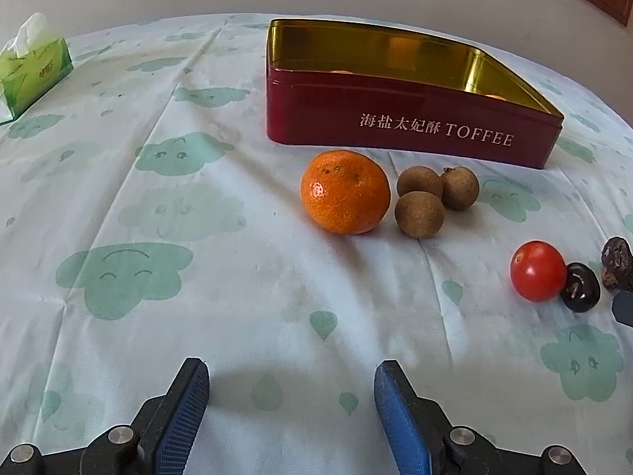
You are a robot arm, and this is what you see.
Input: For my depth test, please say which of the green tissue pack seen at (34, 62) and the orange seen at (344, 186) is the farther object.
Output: green tissue pack
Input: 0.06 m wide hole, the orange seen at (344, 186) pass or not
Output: yes
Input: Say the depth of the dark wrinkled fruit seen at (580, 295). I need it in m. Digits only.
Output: 0.136
